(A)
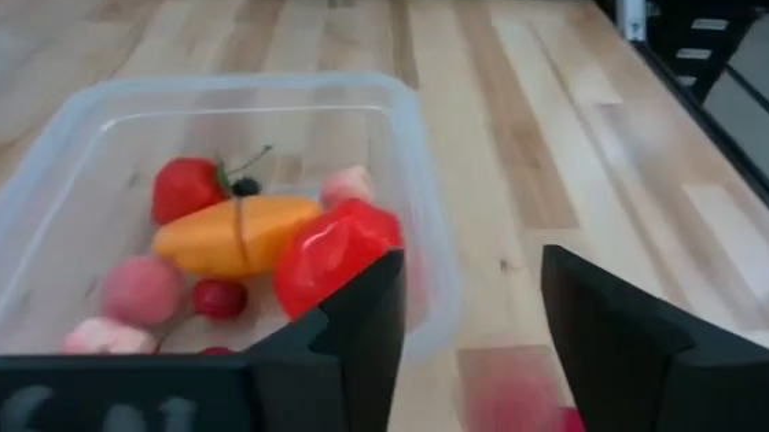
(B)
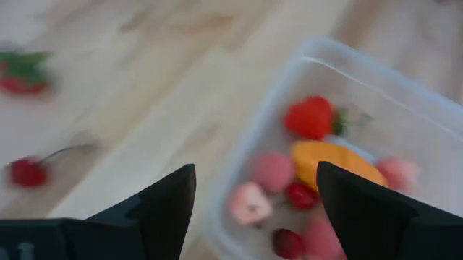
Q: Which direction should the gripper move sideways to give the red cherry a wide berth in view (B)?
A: left
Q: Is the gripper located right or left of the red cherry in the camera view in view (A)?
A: right
